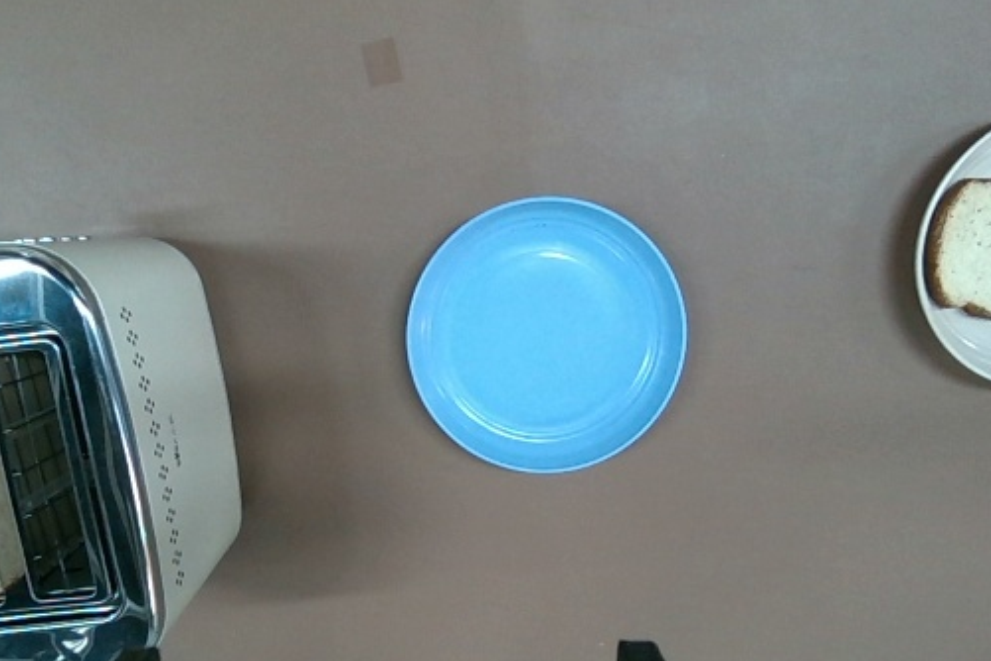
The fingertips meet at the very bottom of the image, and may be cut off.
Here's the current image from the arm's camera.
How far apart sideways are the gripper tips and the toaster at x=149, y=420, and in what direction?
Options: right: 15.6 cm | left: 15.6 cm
left: 15.6 cm
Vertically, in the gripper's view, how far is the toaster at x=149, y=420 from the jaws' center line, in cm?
up: 0.9 cm
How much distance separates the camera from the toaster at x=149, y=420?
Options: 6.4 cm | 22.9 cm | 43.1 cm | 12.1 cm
43.1 cm
